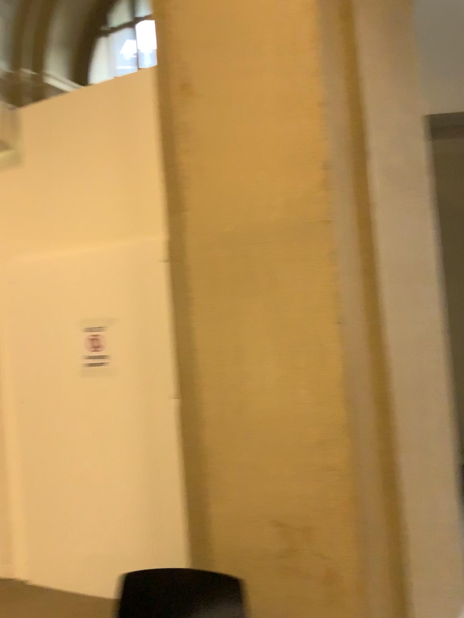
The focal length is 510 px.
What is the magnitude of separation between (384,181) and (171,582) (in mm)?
1499

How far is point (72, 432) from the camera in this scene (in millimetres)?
3209

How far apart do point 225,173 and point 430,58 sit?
3.57m

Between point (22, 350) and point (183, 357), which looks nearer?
point (183, 357)

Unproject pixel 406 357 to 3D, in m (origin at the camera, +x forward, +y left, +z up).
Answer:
(1.84, -0.62, -0.18)

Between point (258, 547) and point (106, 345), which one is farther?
point (106, 345)

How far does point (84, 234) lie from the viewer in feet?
10.5

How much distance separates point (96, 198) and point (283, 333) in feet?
6.45

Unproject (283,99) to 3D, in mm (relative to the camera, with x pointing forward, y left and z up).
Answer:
(1673, -162, 678)

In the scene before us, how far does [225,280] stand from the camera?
1.76 m

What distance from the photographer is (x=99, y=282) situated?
314 centimetres

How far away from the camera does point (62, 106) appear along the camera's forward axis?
10.8 ft

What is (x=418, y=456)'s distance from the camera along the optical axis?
183 cm

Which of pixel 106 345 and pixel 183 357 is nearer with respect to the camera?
pixel 183 357

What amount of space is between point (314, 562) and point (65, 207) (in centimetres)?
256

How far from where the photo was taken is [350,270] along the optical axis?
5.41ft

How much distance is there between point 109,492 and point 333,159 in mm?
2406

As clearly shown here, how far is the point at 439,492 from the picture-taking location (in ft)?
6.59

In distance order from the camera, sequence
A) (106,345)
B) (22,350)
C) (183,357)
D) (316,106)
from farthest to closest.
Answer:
(22,350) → (106,345) → (183,357) → (316,106)

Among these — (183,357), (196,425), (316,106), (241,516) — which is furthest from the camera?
(183,357)

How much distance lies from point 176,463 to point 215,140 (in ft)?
6.06

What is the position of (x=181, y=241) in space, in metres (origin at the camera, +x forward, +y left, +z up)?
(1.92, 0.19, 0.25)

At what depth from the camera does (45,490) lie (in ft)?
10.8
